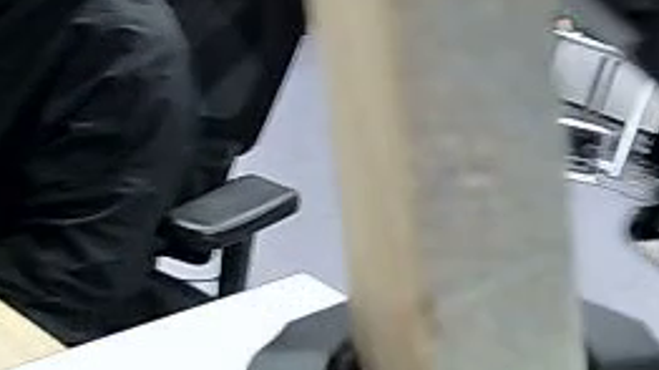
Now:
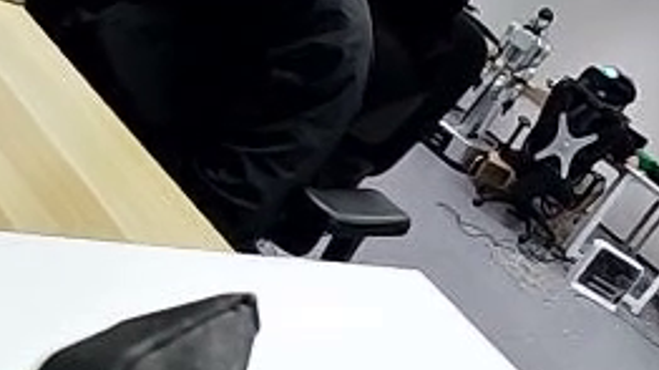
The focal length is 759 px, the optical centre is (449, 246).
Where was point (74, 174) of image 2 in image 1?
out of view
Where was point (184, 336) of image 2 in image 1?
on the gripper
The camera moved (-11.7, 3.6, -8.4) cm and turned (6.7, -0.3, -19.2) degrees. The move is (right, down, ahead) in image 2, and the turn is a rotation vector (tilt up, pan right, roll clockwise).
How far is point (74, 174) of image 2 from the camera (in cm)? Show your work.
Match in image 1: out of view, so can't triangulate
Depth by eye ≈ 58.4 cm
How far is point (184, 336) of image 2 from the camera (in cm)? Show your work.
Match in image 1: it moves with the camera, so can't triangulate
Depth by eye ≈ 7.8 cm
